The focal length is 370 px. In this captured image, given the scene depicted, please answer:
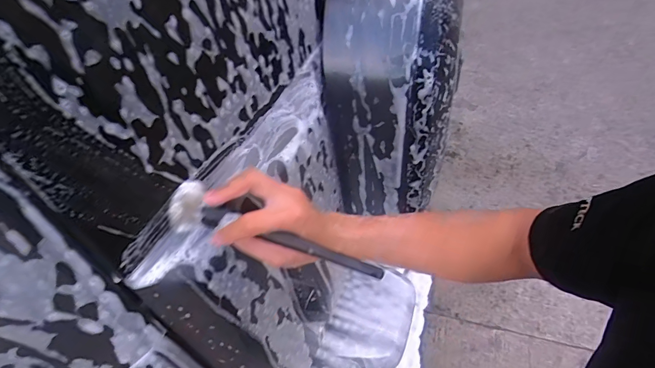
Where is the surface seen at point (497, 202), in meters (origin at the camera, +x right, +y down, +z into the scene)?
(0.867, 0.092, 1.854)

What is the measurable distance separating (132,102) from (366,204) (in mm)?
578

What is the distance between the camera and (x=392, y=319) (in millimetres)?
921

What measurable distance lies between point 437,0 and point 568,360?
140.1cm

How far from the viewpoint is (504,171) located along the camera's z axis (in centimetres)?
194.1

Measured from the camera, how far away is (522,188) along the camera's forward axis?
6.122ft

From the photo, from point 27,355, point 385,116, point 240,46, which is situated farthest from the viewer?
point 385,116

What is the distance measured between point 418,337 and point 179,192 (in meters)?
1.372

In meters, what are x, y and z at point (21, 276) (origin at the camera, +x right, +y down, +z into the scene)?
(-0.213, 0.064, 0.279)

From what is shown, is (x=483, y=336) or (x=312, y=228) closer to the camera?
(x=312, y=228)

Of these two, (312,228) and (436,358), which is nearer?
(312,228)

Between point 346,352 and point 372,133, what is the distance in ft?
1.737

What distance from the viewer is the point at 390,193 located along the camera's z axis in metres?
0.768

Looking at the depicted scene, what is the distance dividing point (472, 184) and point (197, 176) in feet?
5.791

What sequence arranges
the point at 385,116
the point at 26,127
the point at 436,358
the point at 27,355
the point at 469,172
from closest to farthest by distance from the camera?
the point at 26,127
the point at 27,355
the point at 385,116
the point at 436,358
the point at 469,172

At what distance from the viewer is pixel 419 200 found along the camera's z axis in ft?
2.575

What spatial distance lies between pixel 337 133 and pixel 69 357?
467 millimetres

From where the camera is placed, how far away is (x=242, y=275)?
0.452m

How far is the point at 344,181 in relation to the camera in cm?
76.5

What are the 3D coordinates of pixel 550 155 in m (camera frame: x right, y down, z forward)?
(1.219, -0.155, 1.959)

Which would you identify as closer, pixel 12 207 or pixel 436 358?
pixel 12 207

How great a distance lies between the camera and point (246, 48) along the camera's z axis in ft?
1.368

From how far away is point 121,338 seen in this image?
36.4 centimetres
